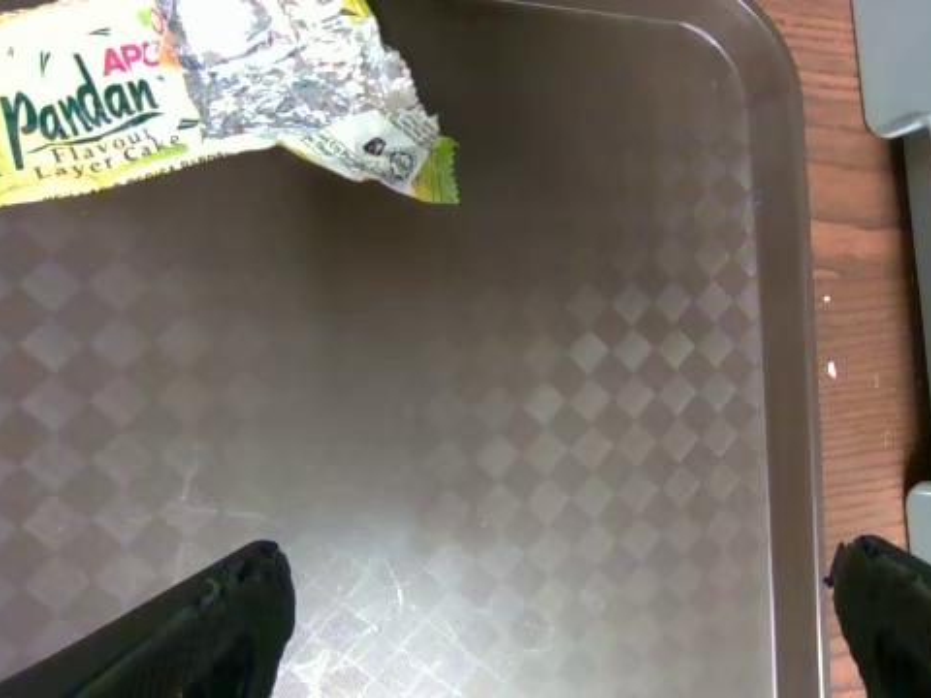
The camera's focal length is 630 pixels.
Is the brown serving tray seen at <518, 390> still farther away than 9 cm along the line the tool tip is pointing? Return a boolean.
true

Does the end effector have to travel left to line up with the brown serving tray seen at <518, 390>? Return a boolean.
true

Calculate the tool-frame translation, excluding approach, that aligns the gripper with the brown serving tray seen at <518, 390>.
1.4 cm to the left and 4.0 cm down

